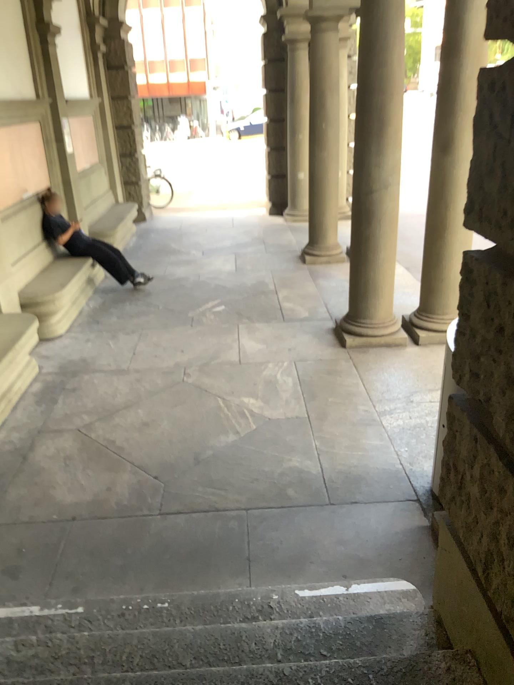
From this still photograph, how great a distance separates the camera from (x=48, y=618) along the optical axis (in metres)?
2.39

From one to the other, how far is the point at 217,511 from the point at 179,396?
143 cm

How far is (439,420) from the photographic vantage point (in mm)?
3279

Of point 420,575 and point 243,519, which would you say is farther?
point 243,519

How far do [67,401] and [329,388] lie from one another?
209 cm

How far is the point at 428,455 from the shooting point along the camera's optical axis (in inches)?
145

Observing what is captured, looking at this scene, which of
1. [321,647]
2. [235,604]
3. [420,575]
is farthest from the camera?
[420,575]

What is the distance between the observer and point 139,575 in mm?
2836

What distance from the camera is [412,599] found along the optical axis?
2.46 m

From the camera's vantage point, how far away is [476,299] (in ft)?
5.68

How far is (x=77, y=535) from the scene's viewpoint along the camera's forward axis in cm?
315

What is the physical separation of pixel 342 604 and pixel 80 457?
2119 millimetres

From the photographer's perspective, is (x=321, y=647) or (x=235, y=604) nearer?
(x=321, y=647)

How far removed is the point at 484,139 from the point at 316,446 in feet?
8.63

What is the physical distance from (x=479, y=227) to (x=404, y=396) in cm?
293

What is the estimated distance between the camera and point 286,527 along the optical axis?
3.13 meters

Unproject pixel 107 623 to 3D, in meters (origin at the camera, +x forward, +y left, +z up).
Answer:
(2.34, 0.61, -1.18)

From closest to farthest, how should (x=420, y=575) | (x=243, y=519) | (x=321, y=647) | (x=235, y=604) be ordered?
(x=321, y=647) < (x=235, y=604) < (x=420, y=575) < (x=243, y=519)

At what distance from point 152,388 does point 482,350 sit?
11.0ft

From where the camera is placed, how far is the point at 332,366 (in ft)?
16.1

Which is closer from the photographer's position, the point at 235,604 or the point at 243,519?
the point at 235,604

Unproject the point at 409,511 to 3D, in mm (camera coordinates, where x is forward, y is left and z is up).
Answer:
(3203, -860, -986)

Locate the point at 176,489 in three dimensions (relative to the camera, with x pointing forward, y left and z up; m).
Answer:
(3.47, 0.48, -0.94)
